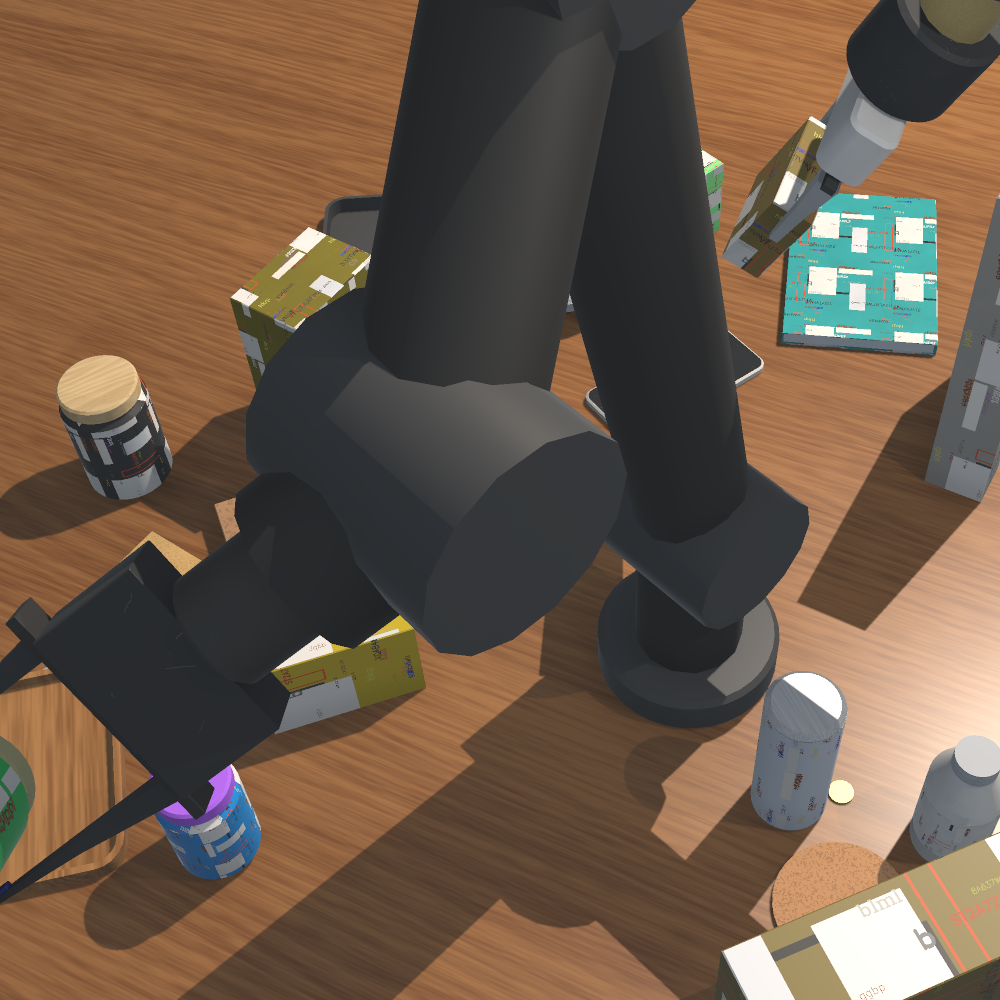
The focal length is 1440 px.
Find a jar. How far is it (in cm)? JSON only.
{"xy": [113, 427], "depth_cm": 117.5}
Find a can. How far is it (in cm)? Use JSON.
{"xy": [797, 749], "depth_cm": 92.4}
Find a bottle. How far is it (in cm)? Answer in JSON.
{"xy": [958, 798], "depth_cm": 92.9}
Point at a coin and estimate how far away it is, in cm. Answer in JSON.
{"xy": [841, 792], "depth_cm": 103.1}
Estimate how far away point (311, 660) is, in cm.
103.6
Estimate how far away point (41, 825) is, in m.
1.06
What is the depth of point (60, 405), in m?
1.17
